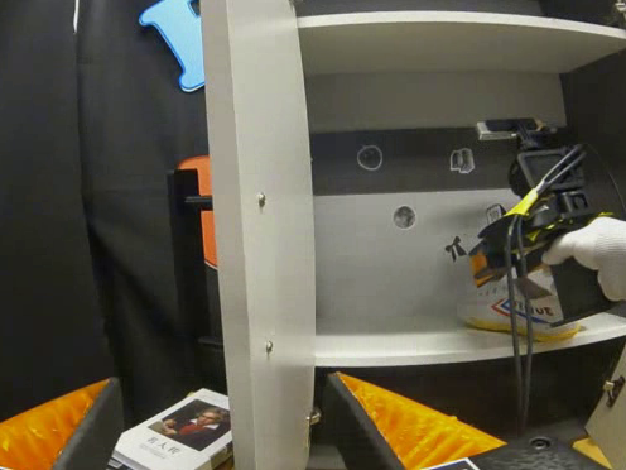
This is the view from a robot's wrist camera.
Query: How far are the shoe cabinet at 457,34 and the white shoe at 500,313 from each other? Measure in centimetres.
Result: 38.1 cm
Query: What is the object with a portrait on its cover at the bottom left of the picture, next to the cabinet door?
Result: It is a white book.
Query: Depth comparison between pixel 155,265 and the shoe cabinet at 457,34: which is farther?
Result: pixel 155,265
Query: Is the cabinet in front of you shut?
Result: No, it's open.
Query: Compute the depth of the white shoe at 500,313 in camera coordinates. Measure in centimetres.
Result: 46.5 cm
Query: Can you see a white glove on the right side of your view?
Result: Yes, there is one.
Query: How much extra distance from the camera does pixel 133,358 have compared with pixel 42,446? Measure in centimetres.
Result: 82.4 cm
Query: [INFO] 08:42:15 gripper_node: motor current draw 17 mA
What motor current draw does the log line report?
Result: The log line reports a motor current draw of 17 mA.
